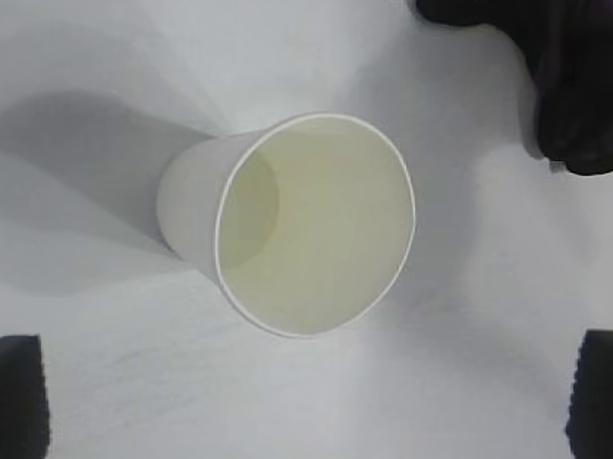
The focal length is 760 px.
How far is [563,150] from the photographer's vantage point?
37.2 cm

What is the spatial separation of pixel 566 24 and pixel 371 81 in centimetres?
10.5

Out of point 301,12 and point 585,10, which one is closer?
point 301,12

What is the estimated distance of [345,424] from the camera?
34.0 cm

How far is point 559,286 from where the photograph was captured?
40.7 cm

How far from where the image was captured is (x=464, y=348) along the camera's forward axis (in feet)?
1.229

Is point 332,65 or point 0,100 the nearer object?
point 0,100

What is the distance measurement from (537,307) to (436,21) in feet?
0.524

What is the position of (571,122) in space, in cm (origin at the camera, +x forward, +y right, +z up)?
(36.2, 12.7, 5.2)

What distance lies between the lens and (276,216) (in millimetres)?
312

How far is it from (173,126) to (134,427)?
0.373ft

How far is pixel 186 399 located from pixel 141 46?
13.6 cm

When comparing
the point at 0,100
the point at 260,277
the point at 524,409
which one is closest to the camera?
the point at 0,100

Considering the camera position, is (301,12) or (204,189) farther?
(301,12)

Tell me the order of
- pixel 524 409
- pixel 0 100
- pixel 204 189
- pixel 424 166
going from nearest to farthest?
1. pixel 204 189
2. pixel 0 100
3. pixel 424 166
4. pixel 524 409

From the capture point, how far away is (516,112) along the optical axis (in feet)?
1.243

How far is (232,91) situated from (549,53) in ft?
0.538

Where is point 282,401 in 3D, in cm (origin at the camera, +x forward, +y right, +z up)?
(32.1, -1.0, -7.2)

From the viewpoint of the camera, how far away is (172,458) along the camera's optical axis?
0.974ft

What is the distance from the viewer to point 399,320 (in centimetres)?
35.2

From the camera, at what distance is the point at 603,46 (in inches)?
13.73

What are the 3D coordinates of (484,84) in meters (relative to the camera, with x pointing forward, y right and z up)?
(0.366, 0.087, 0.071)

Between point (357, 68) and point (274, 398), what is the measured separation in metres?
0.145
